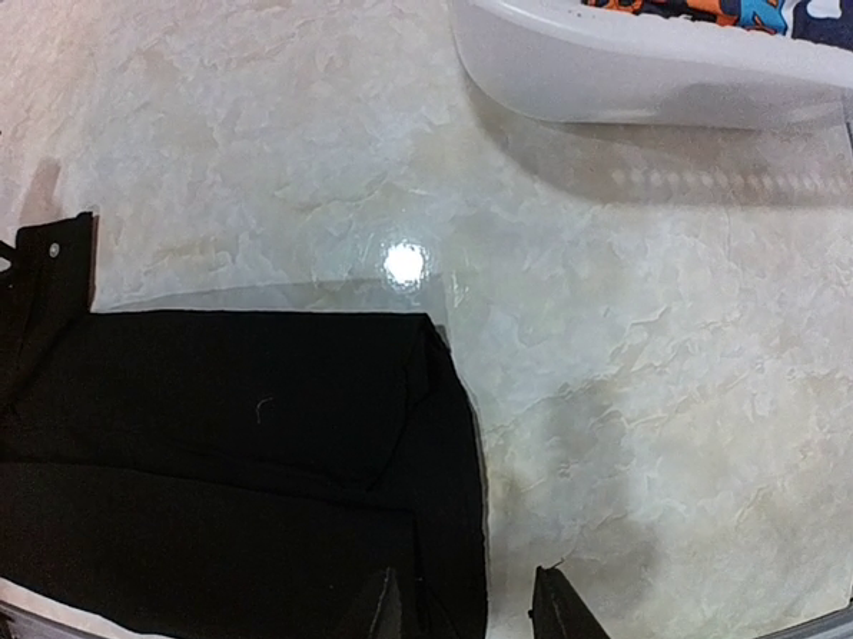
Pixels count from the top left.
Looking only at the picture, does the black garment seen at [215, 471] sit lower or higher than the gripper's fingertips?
In the picture, the black garment seen at [215, 471] appears higher than the gripper's fingertips.
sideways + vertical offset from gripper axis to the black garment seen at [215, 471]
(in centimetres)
Move 16.2 cm left and 11.1 cm down.
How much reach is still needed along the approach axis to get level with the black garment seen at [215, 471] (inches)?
Something like 6.4 in.
